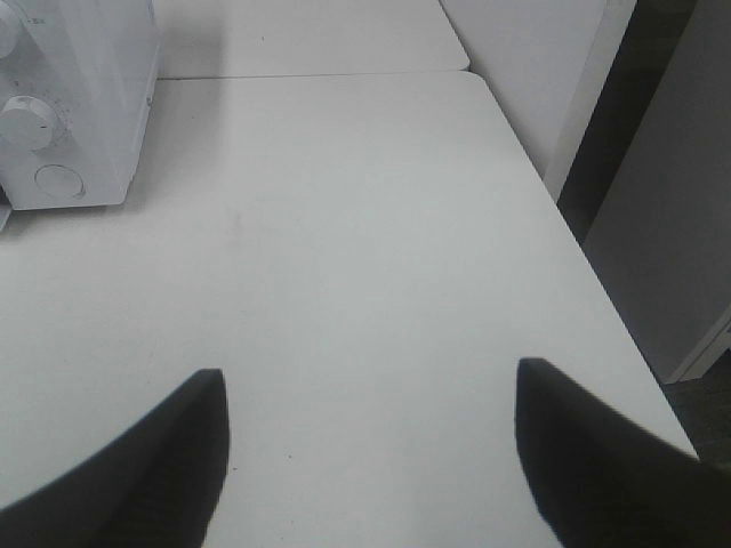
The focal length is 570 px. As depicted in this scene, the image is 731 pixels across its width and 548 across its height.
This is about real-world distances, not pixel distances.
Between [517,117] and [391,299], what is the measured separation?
1.015 ft

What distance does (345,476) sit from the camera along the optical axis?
14.30 inches

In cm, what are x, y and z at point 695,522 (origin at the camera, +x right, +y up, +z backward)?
(3.7, -3.0, -6.4)

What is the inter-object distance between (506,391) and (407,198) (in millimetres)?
216

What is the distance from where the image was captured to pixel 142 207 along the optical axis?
52.6 cm

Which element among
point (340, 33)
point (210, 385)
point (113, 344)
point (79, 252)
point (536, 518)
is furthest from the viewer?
point (340, 33)

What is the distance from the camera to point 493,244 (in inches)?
20.18

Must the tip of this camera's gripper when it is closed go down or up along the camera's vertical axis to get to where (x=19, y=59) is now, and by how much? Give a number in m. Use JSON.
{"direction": "up", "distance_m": 0.173}

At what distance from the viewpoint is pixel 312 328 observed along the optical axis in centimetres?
44.0

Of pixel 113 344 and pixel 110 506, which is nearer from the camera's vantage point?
pixel 110 506

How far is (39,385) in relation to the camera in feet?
1.308

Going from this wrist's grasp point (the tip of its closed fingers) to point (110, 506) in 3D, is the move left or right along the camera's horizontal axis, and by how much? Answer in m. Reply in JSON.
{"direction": "left", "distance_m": 0.036}

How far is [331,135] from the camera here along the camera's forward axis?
616 mm

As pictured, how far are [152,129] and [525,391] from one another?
576mm

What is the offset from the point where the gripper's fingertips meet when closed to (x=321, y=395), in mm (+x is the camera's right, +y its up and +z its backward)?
(-36, -61, -285)

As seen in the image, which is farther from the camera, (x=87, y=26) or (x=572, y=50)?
(x=572, y=50)

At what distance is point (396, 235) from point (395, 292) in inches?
2.65

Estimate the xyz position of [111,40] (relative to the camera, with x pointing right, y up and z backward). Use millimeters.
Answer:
(-214, 179, -486)

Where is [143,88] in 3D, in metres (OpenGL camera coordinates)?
(-0.227, 0.168, -0.588)

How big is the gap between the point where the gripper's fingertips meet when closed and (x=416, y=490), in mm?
268

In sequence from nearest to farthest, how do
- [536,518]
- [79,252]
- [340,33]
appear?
[536,518]
[79,252]
[340,33]

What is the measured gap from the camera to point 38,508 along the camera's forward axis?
0.069 m

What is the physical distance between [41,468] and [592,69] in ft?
1.751

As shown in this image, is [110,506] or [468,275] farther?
[468,275]

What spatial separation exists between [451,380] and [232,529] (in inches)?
6.85

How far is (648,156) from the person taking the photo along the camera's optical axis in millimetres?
1122

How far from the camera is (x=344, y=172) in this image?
1.877 feet
